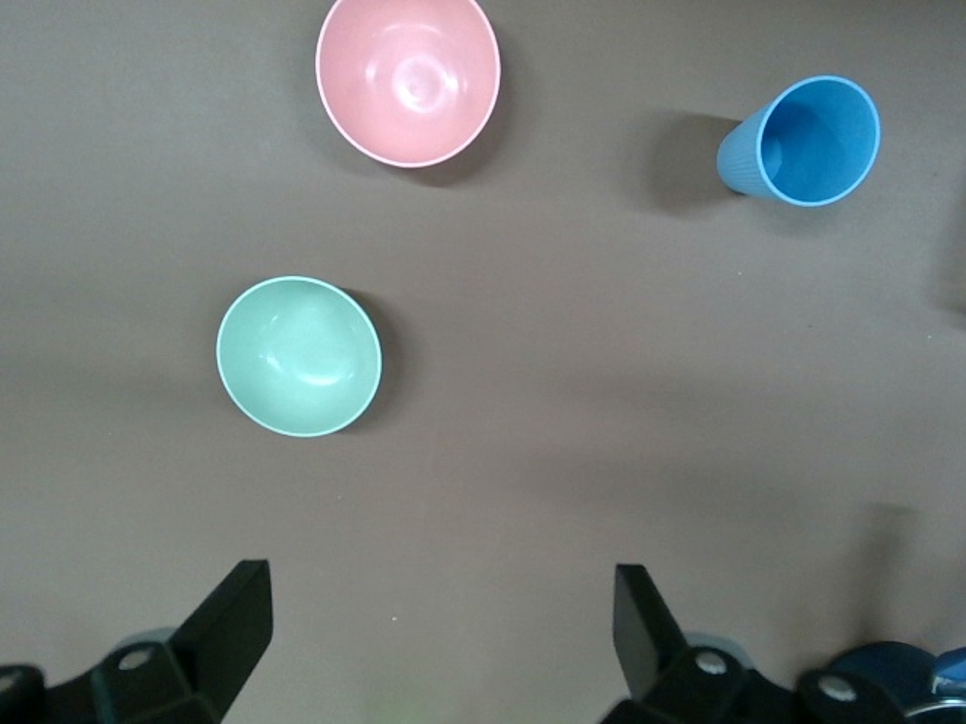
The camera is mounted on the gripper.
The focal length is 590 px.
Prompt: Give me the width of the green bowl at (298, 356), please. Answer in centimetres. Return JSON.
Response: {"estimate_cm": 13.5}

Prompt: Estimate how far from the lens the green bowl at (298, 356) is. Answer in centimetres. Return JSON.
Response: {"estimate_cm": 52.8}

